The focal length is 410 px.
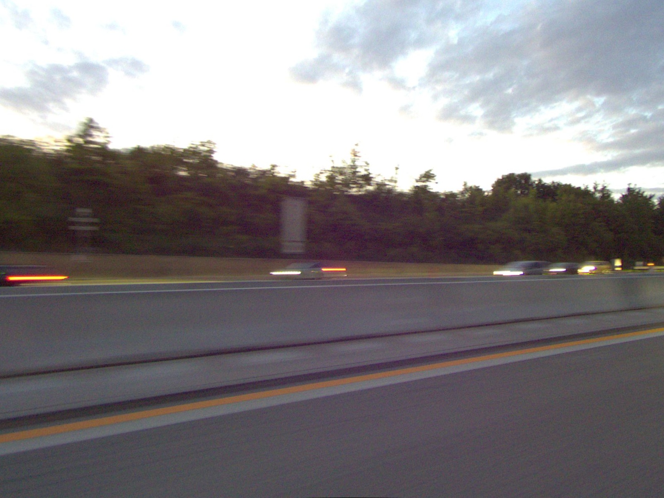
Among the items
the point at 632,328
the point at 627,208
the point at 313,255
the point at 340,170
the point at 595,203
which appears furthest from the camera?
the point at 627,208

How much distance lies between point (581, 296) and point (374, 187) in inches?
1919

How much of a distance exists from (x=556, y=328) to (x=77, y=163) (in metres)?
42.3

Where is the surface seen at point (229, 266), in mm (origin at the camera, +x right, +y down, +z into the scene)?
(-8057, 1314, 32695)

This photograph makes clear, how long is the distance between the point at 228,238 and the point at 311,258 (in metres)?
7.49

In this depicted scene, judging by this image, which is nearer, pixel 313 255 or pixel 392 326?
pixel 392 326

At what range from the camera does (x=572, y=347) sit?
6.40 meters

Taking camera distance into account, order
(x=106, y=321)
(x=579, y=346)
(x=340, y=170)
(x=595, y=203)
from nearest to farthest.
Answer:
(x=106, y=321)
(x=579, y=346)
(x=340, y=170)
(x=595, y=203)

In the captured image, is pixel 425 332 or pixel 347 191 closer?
pixel 425 332

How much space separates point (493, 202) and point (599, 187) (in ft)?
66.0

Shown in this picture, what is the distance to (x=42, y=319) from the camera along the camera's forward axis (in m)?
4.78

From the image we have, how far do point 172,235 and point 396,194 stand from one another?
2663 cm

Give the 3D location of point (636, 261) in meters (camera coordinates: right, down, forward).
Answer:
(48.25, 1.91, 62.23)

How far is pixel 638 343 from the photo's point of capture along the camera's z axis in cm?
674

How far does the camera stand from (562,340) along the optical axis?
6832 millimetres

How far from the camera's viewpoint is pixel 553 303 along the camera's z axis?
900 centimetres

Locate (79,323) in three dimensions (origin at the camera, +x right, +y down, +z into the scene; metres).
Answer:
(-2.93, 0.83, 4.92)

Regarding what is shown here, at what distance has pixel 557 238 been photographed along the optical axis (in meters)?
53.9

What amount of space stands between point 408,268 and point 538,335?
33.2m

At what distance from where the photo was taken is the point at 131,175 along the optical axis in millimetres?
35914

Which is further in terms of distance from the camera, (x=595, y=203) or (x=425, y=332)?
(x=595, y=203)

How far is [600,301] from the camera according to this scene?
9.86m

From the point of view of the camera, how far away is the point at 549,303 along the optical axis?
29.2 ft
